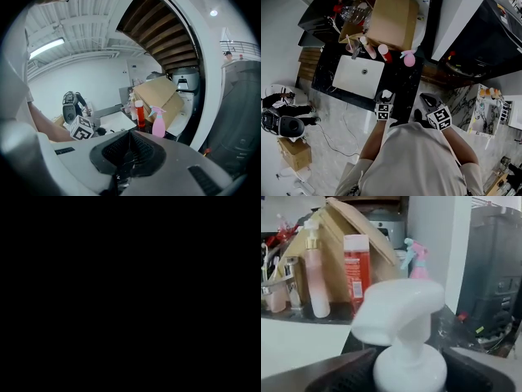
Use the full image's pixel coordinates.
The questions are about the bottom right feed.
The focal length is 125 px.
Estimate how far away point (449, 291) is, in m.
0.691
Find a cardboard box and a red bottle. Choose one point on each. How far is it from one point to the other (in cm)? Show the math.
Cardboard box: at (338, 232), depth ~ 29.8 cm
Red bottle: at (356, 271), depth ~ 26.9 cm
Offset in the image plane ~ 13.7 cm
Depth offset = 29.8 - 26.9 = 2.9 cm
Distance = sqrt(offset in the image plane**2 + depth offset**2) = sqrt(13.7**2 + 2.9**2) = 14.0 cm
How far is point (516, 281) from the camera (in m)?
0.804
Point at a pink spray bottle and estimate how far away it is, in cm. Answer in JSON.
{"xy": [419, 261], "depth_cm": 32.8}
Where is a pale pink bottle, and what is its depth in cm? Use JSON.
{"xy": [317, 282], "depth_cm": 29.3}
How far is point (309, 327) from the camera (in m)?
0.291
